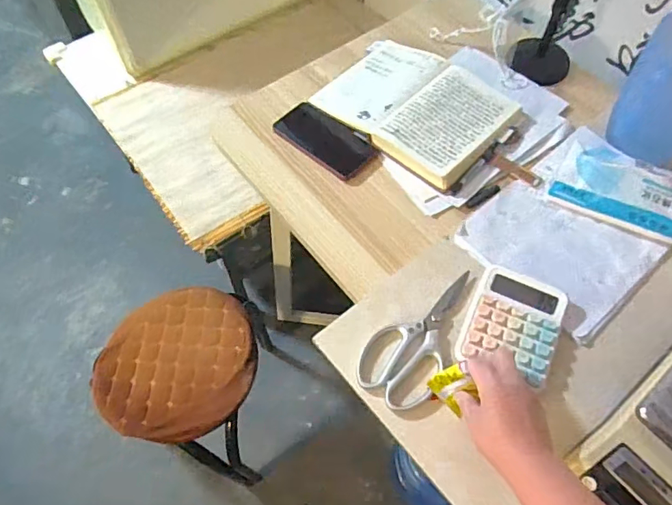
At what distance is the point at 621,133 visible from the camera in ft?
2.415

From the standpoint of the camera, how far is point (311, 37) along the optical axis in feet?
4.712

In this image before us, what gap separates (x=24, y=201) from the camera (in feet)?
5.794

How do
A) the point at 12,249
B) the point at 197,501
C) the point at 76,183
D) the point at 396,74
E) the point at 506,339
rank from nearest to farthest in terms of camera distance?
the point at 506,339, the point at 396,74, the point at 197,501, the point at 12,249, the point at 76,183

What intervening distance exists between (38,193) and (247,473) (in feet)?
4.067

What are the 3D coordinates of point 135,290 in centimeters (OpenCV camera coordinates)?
(-61.8, 11.7, 156.2)

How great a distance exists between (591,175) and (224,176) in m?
0.750

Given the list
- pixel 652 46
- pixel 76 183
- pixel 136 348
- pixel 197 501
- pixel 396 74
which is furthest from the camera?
pixel 76 183

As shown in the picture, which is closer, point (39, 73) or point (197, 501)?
point (197, 501)

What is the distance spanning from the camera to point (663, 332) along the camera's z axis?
620mm

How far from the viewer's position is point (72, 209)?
5.624 ft

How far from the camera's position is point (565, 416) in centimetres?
57.8

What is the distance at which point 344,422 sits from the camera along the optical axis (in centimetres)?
129.4

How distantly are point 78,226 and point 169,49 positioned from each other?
679mm

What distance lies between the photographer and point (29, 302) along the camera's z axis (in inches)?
60.76

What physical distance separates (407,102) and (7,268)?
1.439 metres

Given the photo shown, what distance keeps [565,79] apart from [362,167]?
443 millimetres

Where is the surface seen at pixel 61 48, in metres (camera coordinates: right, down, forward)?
(-0.770, -0.570, 1.421)

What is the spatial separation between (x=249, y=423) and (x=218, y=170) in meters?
0.644

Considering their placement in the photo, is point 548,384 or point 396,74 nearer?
point 548,384

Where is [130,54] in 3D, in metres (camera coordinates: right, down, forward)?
(-0.517, -0.498, 1.275)

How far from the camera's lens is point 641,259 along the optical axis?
2.233ft

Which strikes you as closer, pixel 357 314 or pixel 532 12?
pixel 357 314
